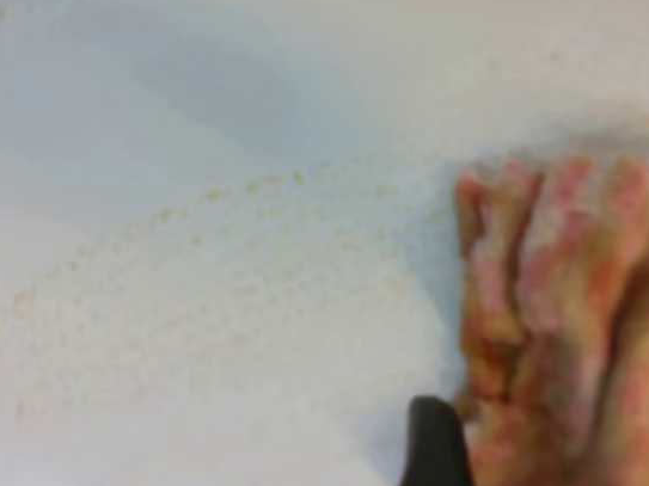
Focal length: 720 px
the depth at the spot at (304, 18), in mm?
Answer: 198
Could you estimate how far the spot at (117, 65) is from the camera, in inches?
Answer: 8.0
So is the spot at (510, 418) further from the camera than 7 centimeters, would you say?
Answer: yes
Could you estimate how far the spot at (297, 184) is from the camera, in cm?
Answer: 19.8
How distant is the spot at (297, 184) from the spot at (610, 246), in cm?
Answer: 8.0
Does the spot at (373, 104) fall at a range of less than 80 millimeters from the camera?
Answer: no
